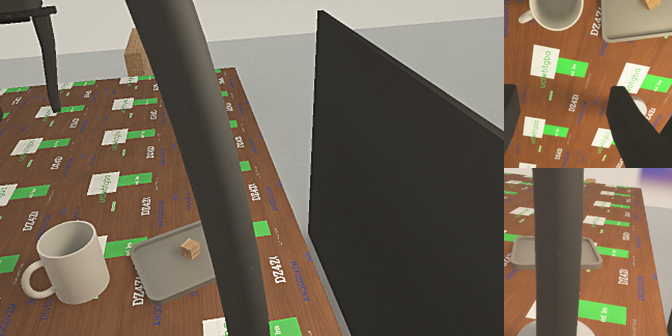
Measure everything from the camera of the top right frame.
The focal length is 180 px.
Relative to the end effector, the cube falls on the right.
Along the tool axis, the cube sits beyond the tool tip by 28 cm.
